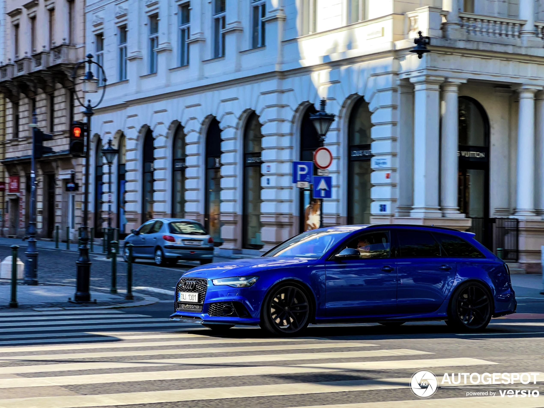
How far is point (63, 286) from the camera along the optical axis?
18.6 meters

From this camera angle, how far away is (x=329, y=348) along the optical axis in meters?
9.79

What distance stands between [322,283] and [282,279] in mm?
570

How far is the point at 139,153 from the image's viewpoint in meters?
39.5

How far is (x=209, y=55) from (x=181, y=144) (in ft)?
14.0

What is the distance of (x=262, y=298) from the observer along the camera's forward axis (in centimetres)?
1063

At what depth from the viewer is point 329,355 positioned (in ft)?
30.1

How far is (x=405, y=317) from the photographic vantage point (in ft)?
38.0

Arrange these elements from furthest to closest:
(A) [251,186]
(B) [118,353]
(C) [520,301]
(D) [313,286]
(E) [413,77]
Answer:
(A) [251,186], (E) [413,77], (C) [520,301], (D) [313,286], (B) [118,353]

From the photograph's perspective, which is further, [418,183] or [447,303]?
[418,183]

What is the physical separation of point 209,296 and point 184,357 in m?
1.96

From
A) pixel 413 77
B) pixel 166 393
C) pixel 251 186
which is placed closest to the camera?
pixel 166 393

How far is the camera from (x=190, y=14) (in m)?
35.5

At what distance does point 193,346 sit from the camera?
991 cm

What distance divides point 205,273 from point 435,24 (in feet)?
51.1

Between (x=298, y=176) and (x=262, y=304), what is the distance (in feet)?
27.9

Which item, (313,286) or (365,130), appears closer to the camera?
(313,286)

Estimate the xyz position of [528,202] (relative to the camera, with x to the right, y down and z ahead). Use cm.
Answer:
(761, -5, 2605)

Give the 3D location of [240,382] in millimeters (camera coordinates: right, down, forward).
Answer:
(-264, 1511, 7418)

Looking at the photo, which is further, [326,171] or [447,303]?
[326,171]

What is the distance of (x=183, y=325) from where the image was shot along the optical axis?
12.4 metres

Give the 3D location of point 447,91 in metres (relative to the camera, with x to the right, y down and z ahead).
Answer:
(4.98, -3.18, 24.88)

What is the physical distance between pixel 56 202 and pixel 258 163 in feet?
61.6
